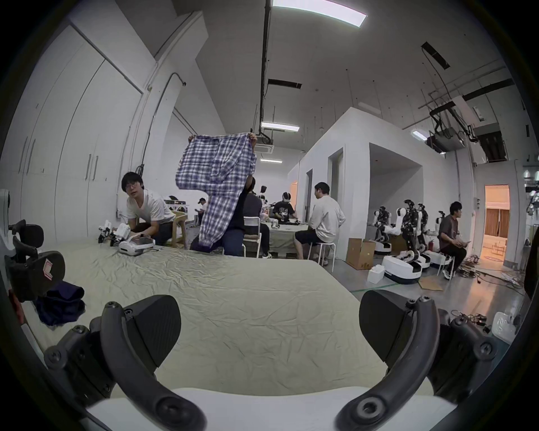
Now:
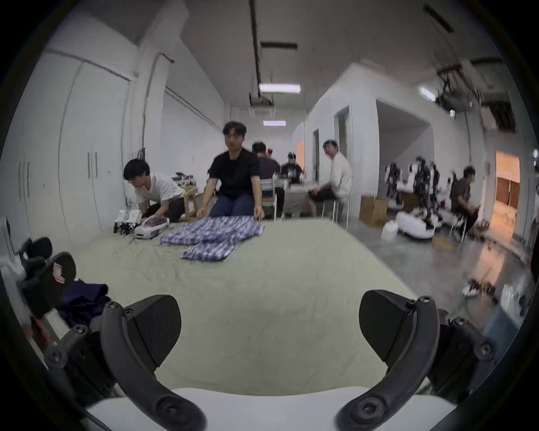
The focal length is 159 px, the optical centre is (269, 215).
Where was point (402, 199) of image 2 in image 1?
[390, 243]
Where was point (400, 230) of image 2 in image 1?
[386, 272]
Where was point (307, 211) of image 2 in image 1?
[294, 251]
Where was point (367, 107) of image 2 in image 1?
[360, 150]
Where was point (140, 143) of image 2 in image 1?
[140, 158]
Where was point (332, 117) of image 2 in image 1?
[327, 159]
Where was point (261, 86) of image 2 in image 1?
[263, 123]
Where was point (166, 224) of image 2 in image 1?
[152, 245]
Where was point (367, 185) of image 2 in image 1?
[355, 228]
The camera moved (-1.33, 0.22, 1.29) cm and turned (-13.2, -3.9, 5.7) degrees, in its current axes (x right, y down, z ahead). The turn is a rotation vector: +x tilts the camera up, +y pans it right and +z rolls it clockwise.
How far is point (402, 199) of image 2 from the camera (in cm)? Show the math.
In image 1: (390, 243)
Lens distortion: too large to triangulate
Estimated depth ≈ 310.4 cm
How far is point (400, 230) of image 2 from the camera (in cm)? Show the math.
In image 1: (386, 272)
Lens distortion: too large to triangulate
Estimated depth ≈ 183.7 cm
